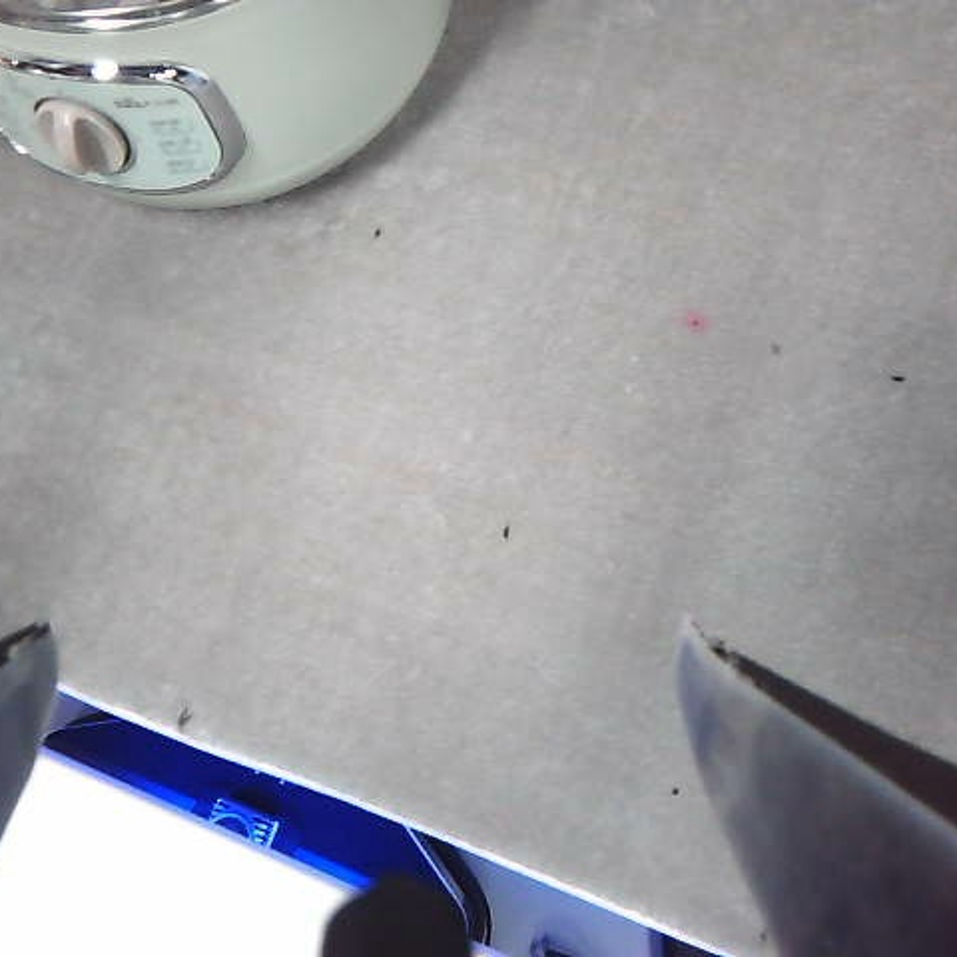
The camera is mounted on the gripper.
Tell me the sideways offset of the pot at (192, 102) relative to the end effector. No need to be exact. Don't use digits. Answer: eight centimetres to the left
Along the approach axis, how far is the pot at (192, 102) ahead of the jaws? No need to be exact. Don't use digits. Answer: twenty-seven centimetres
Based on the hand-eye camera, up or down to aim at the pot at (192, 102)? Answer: up
